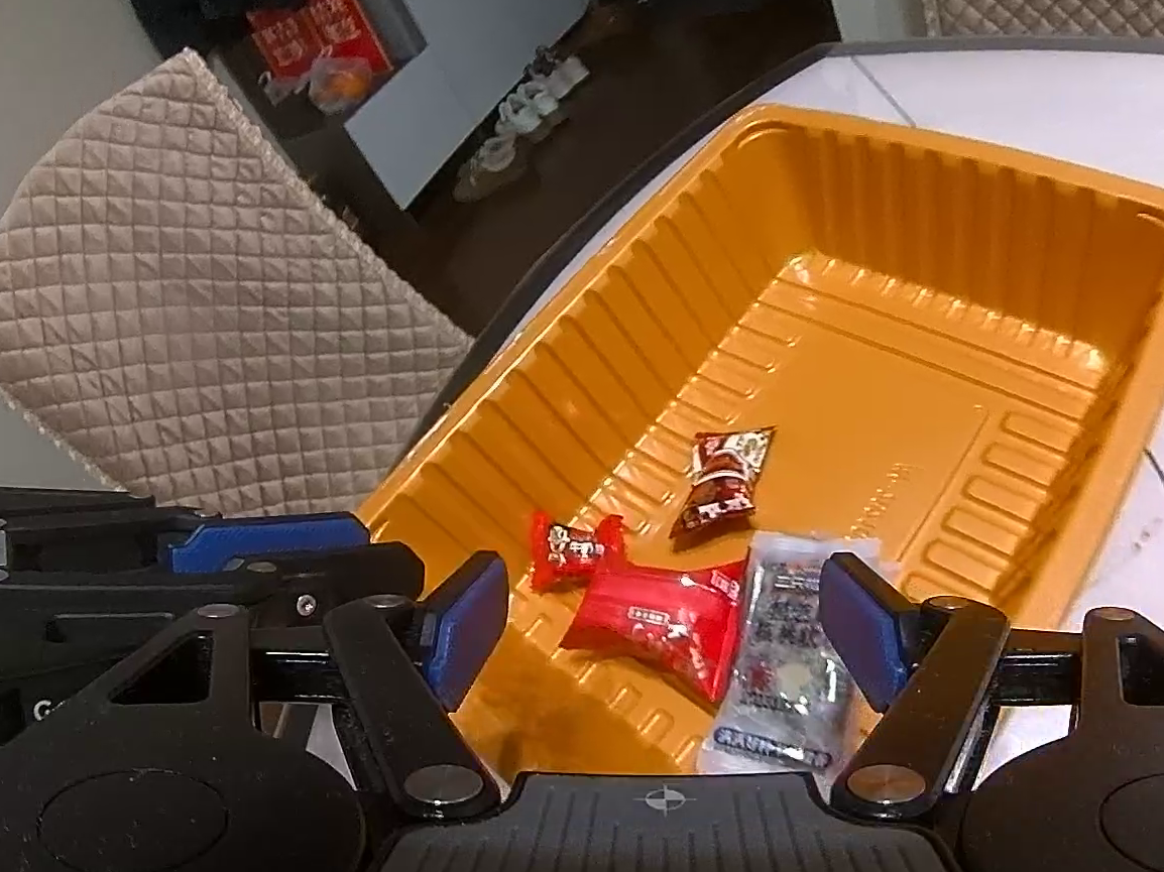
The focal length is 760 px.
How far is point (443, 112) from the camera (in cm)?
208.4
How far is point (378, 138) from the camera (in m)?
1.909
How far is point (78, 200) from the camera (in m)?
0.592
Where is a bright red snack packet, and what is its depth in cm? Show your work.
Location: (668, 619)
Edges: (592, 578), (739, 633)
Apparent size = √((739 − 592)² + (633 − 578)²) = 157 px
True size ≈ 5.1 cm
Distance = focal length × true size / apparent size = 760 × 5.1 / 157 = 24.7 cm
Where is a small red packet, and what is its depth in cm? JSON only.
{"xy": [567, 554], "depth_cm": 27.5}
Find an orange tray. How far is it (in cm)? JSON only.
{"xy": [954, 328], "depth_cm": 29.9}
